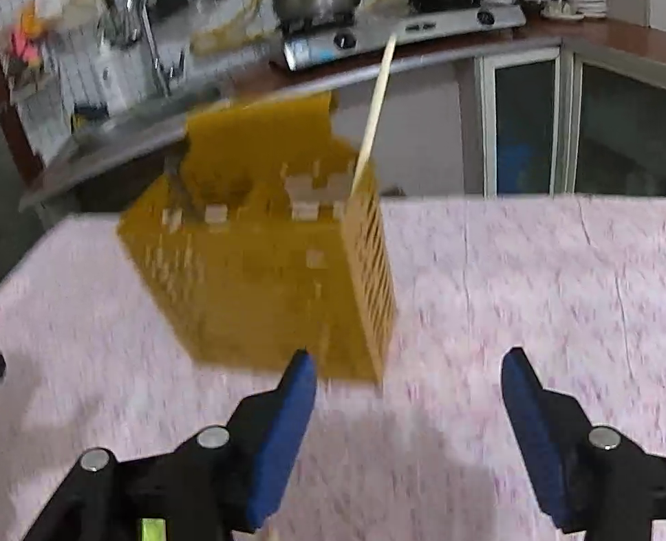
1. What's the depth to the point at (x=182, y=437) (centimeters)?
26.4 cm from the camera.
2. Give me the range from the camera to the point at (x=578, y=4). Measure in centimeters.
I'd estimate 119.2 cm.
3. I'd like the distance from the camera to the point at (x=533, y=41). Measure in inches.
Around 38.1 in.
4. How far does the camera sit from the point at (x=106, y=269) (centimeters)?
The depth is 44.9 cm.
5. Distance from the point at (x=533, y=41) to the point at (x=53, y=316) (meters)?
approx 1.251 m
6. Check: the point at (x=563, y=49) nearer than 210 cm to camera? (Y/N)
Y
